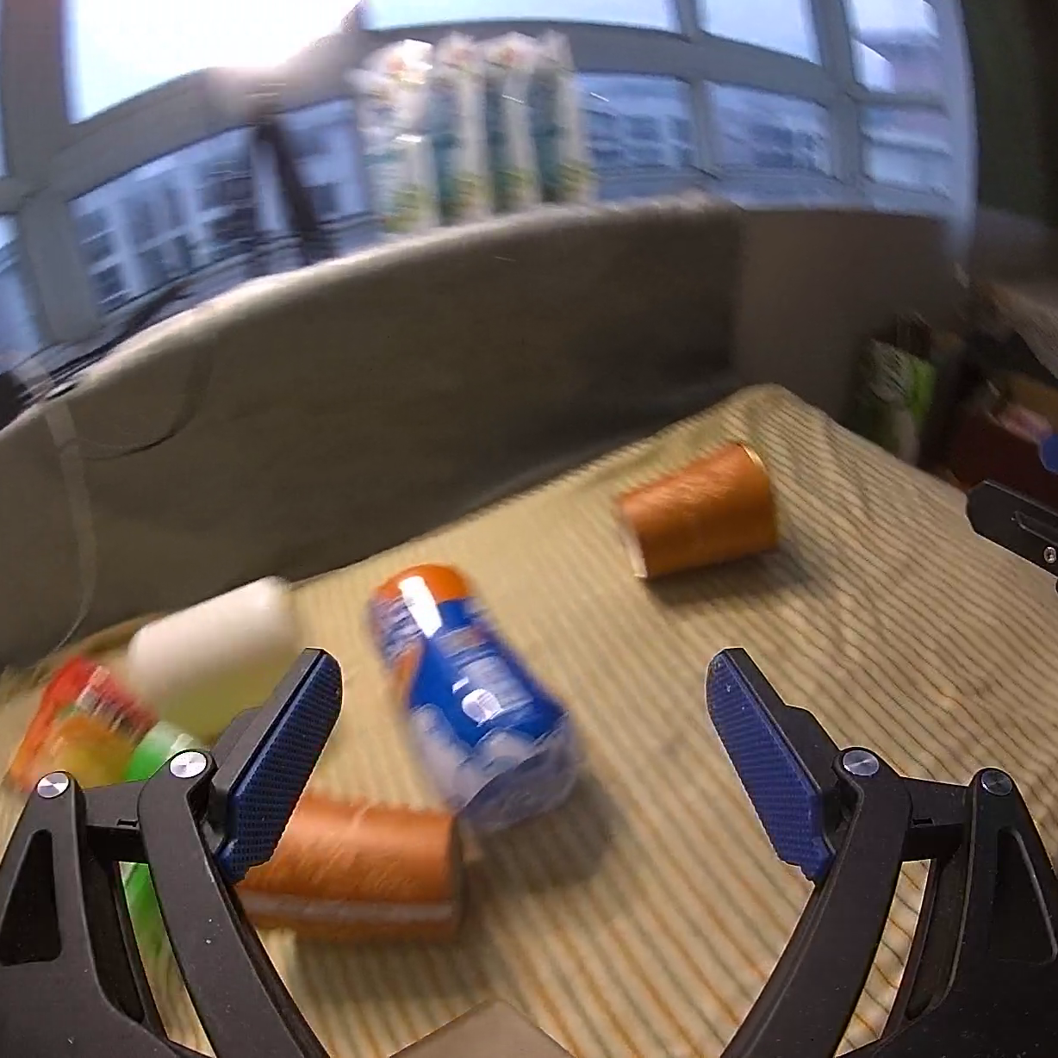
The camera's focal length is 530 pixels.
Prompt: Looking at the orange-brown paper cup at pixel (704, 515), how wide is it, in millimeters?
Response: 58 mm

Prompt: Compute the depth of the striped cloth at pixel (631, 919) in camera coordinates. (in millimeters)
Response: 163 mm

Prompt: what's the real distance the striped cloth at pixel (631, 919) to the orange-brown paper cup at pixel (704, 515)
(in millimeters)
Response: 208 mm

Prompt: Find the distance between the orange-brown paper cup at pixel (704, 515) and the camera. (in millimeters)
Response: 283 mm

